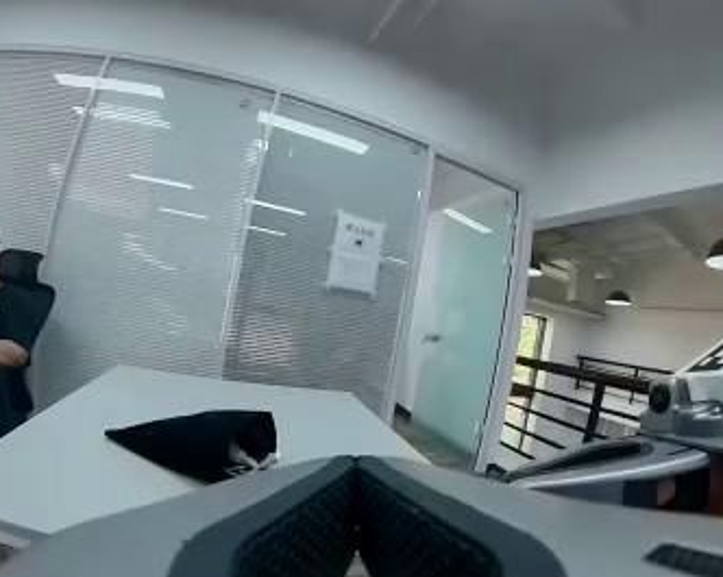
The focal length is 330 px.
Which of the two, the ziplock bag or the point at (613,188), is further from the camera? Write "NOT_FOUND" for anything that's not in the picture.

NOT_FOUND

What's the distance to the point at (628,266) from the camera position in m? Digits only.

3.80

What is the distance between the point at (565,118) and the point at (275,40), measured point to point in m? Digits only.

2.28

